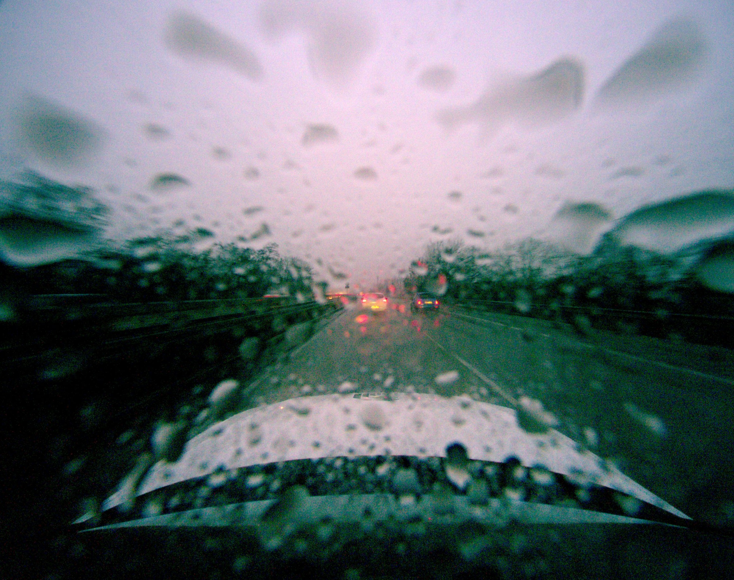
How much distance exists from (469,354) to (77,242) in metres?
26.8

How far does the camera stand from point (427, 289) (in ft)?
59.4

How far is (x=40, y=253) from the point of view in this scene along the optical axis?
1797 cm

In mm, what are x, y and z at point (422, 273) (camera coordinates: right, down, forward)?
(3301, -997, 18130)

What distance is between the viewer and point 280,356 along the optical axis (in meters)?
6.56

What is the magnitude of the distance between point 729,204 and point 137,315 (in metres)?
22.1

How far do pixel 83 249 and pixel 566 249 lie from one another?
35545mm

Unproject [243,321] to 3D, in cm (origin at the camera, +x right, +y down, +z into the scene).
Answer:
(-384, 97, 821)

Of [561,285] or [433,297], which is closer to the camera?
[433,297]

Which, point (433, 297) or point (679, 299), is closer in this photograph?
point (433, 297)

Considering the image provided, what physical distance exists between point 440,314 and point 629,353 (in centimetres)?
1156

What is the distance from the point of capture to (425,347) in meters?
7.42

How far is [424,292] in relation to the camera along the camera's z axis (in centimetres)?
1814

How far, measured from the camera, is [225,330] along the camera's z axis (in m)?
7.07

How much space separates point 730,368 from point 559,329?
5.52m

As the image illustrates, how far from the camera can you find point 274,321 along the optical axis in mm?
13634

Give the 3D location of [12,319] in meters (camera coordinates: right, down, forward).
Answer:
(-3.93, 0.34, 3.00)

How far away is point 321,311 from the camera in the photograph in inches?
798

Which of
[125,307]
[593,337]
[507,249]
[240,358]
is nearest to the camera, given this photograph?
[125,307]

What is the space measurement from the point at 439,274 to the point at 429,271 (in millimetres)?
672

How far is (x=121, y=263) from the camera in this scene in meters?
21.9

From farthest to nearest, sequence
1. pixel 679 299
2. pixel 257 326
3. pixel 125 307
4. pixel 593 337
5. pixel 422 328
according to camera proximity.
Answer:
pixel 679 299 → pixel 422 328 → pixel 257 326 → pixel 593 337 → pixel 125 307
